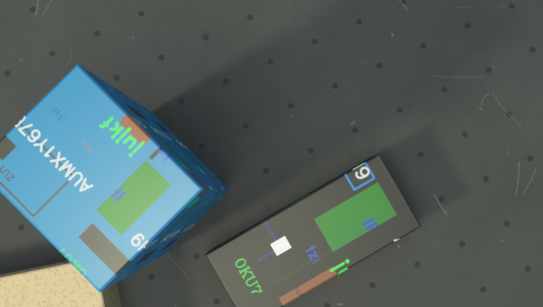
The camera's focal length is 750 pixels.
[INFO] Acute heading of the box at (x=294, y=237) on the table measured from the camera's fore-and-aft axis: 60 deg
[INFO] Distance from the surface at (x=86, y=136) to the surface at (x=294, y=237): 15.7cm
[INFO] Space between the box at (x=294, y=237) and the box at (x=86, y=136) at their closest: 1.6cm
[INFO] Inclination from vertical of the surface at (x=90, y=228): 90 deg
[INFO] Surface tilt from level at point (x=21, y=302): 0 deg
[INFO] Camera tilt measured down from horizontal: 87 deg
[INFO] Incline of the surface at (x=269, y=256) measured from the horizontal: 0 deg
